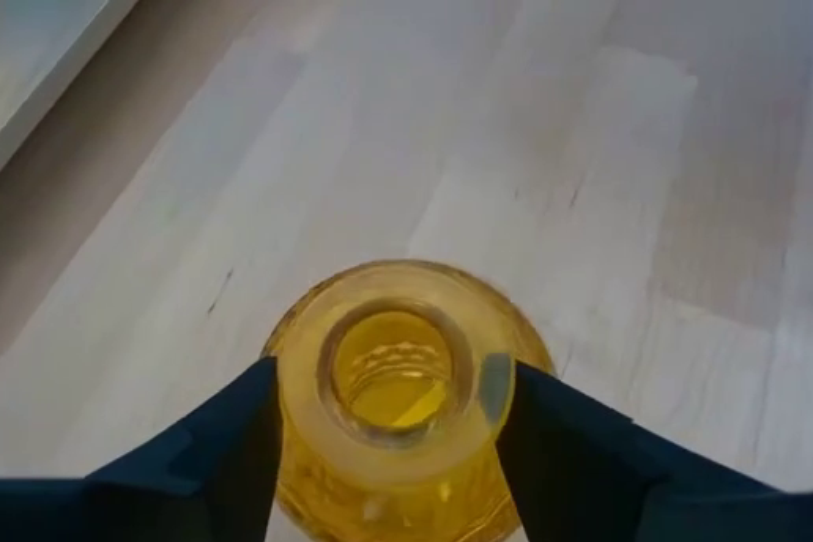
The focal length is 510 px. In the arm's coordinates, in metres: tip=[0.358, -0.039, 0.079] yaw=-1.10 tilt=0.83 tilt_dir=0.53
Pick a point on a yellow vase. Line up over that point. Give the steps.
Yellow vase: at (388, 341)
Where the gripper would land: (385, 377)
Gap right in the image ≈ 0.000 m
Gap up in the image ≈ 0.007 m
Image right, in the arm's axes = (cos(yaw), sin(yaw)) = (cos(-1.10), sin(-1.10)) = (0.454, -0.891)
Image up, in the arm's axes = (-sin(yaw), cos(yaw)) = (0.891, 0.454)
Move = gap right × image right + gap up × image up = 0.000 × (0.454, -0.891) + 0.007 × (0.891, 0.454) = (0.006, 0.003) m
Target = tip + move = (0.358, -0.039) + (0.006, 0.003) = (0.364, -0.036) m
Distance to move = √(0.006² + 0.003²) = 0.007 m
Lined up before moving (within 0.02 m)? 0.007 < 0.02, so yes
